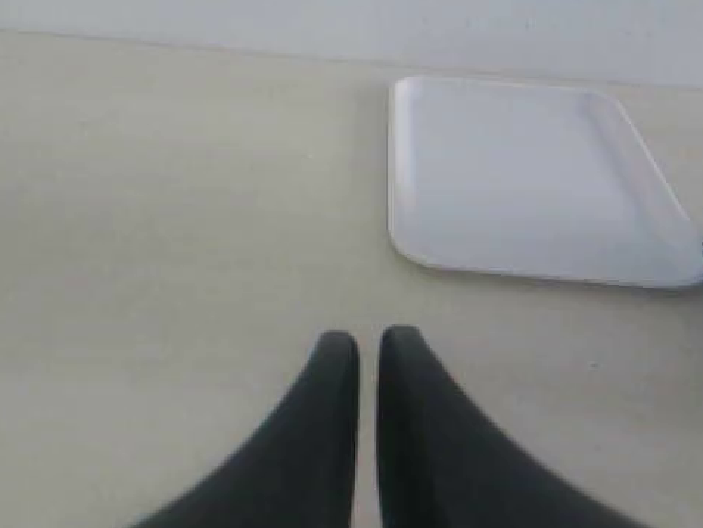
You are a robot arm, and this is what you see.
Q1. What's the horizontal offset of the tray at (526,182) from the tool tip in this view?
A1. Just about 11.1 centimetres right.

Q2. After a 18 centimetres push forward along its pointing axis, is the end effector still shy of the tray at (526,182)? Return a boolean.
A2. True

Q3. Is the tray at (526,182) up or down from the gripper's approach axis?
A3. Shift down.

